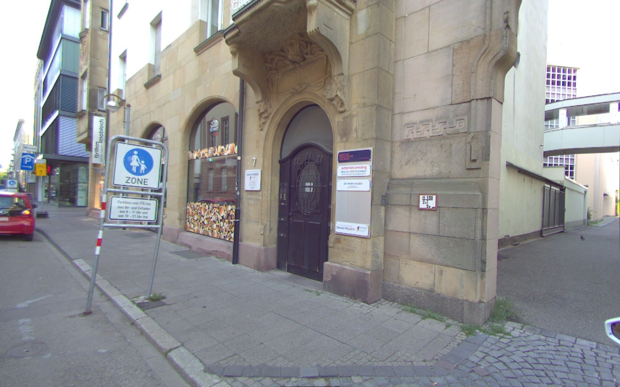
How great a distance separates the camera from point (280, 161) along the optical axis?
20.2 feet

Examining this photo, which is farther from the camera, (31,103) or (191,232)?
(31,103)

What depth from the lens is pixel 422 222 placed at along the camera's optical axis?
4.08m

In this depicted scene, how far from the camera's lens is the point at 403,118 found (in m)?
4.48

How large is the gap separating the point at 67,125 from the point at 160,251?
86.8ft

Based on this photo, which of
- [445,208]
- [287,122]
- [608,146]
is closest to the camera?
[445,208]

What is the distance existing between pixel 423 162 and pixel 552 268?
421 cm

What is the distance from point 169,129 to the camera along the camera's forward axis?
955 centimetres

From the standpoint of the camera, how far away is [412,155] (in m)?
4.34

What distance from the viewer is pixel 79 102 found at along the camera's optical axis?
17.1m

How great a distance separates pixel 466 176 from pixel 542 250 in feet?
21.4

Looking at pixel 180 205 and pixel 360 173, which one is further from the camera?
pixel 180 205

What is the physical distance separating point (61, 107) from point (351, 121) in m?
31.6

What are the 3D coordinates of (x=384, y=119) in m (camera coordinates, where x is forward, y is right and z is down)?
(4.55, 1.04, -1.06)

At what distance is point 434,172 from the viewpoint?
4086mm

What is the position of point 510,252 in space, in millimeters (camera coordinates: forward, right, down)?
(7815, 4871, 1346)

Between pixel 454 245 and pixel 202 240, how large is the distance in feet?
19.6

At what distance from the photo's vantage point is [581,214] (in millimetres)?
26303

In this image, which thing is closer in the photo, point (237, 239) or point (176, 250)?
point (237, 239)

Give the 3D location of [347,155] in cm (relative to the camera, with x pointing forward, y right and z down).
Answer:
(458, 51, -56)

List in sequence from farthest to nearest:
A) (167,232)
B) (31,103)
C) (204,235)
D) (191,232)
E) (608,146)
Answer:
(31,103) → (608,146) → (167,232) → (191,232) → (204,235)

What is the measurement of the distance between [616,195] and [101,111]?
105773 mm

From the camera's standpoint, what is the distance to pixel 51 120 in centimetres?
3037
